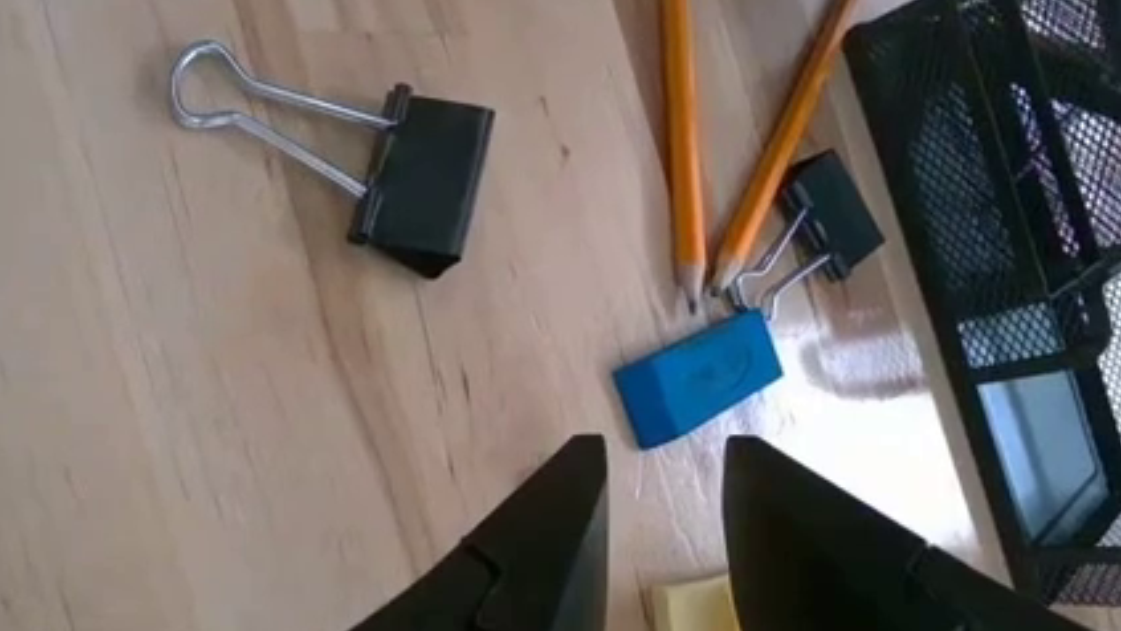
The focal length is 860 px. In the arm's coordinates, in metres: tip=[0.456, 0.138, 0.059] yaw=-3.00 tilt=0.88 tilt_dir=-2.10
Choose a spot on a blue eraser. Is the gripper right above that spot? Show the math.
Blue eraser: pixel (698, 383)
Going straight down, the gripper lands at: (439, 500)
Gap right in the picture ≈ 0.062 m
Gap up in the picture ≈ 0.031 m
Picture right, in the arm's axes = (cos(yaw), sin(yaw)) = (cos(-3.00), sin(-3.00)) = (-0.990, -0.141)
Picture up, in the arm's axes = (-sin(yaw), cos(yaw)) = (0.141, -0.990)
Move = gap right × picture right + gap up × picture up = 0.062 × (-0.990, -0.141) + 0.031 × (0.141, -0.990) = (-0.057, -0.039) m
Goal = tip + move = (0.456, 0.138) + (-0.057, -0.039) = (0.399, 0.099) m
Distance to move = √((-0.057)² + (-0.039)²) = 0.069 m
Lined up (within 0.02 m)? 0.069 ≥ 0.02, so no
